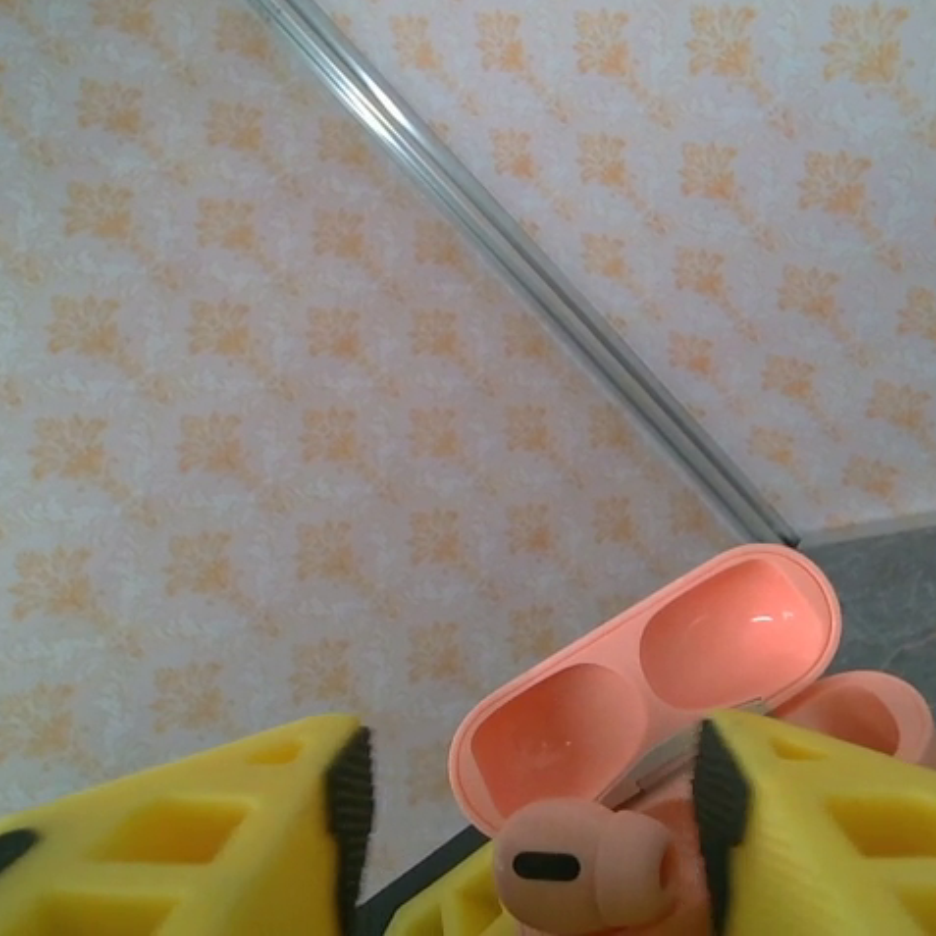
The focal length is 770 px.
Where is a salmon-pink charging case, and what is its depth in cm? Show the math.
Location: (742, 632)
Endpoints: (461, 808), (827, 582)
Apparent size = √((827 - 461)² + (808 - 582)²) = 430 px
True size ≈ 6.1 cm
Distance = focal length × true size / apparent size = 770 × 6.1 / 430 = 10.9 cm
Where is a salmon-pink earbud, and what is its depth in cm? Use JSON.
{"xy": [579, 866], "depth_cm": 9.3}
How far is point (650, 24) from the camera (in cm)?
53.3
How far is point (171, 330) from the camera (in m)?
0.599
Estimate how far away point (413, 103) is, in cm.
71.3
